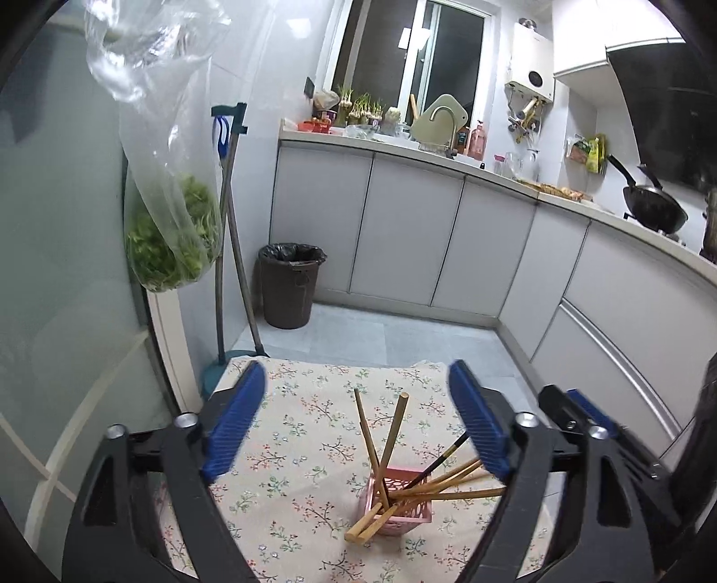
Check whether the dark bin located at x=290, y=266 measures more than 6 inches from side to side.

yes

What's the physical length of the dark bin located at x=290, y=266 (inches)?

14.5

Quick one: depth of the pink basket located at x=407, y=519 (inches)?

9.0

